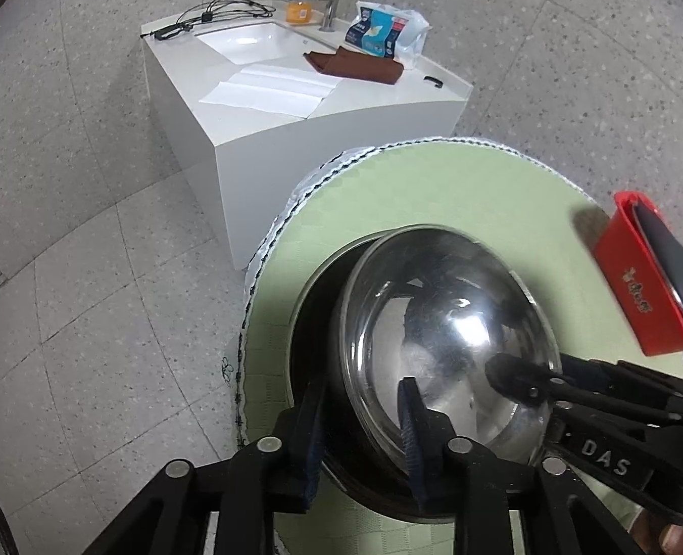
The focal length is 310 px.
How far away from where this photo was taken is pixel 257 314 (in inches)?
7.58

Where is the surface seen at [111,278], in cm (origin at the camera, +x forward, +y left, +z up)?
(103.3, 95.2, 1.9)

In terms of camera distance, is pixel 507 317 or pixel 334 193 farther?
pixel 334 193

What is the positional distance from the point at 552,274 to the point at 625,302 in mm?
114

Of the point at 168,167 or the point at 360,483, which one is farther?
the point at 168,167

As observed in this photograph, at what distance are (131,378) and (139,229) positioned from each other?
0.630 meters

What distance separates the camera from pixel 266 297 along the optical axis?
201 millimetres

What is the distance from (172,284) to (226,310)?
255 millimetres

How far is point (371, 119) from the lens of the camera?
0.522 m

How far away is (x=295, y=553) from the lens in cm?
12.1

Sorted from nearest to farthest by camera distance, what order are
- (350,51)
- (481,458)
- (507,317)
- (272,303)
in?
(481,458) < (507,317) < (272,303) < (350,51)

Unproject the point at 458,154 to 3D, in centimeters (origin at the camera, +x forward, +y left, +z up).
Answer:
(32.9, -13.5, 14.7)

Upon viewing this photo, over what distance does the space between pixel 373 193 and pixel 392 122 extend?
0.369 meters

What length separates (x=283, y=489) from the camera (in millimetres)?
62

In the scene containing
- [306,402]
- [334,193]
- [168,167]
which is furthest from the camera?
[168,167]

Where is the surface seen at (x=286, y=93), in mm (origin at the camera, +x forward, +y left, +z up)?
(488, 102, 333)

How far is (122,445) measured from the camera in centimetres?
76.3

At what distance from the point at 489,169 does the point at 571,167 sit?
30.3cm

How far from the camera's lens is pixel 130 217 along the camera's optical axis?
1.158 meters

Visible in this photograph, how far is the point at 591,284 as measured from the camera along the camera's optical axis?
278 millimetres

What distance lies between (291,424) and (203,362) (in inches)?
40.32

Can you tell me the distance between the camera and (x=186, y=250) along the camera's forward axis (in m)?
1.139
